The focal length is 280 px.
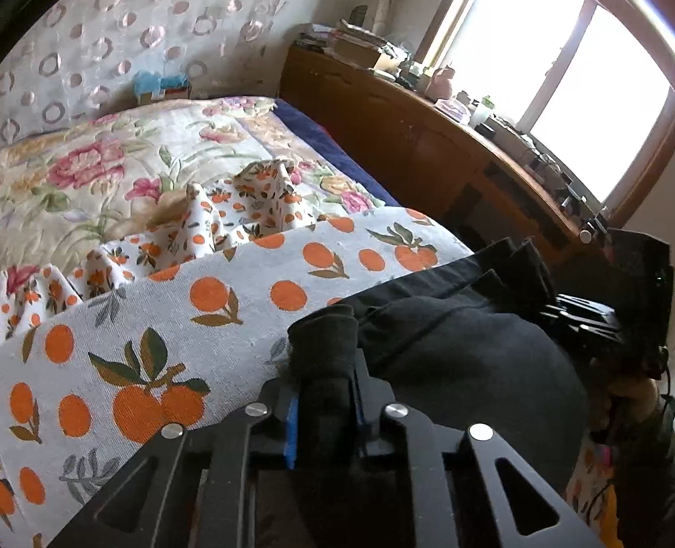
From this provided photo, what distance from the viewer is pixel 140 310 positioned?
0.379 feet

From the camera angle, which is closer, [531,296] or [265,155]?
[531,296]

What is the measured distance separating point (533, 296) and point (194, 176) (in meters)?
0.69

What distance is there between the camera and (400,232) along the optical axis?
23.5cm

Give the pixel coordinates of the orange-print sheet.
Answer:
(163,330)

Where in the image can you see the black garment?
(460, 348)

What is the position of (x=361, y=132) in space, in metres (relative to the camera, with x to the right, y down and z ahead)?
(0.134, -0.762, 1.363)

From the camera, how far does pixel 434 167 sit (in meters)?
1.17

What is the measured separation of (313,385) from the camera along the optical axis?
0.302 ft

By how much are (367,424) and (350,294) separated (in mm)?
101

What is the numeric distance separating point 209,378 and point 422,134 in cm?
132.3

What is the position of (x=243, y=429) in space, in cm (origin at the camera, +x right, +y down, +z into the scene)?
(-2.6, 4.3, 6.6)

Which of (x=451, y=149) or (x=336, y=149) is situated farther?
(x=451, y=149)

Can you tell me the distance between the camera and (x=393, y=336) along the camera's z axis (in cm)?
14.4

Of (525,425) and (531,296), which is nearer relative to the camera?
(525,425)

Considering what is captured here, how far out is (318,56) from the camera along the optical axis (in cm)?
133.1

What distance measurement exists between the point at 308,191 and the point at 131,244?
0.43 m

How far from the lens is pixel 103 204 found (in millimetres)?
431

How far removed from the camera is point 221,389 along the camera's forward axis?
0.11 meters
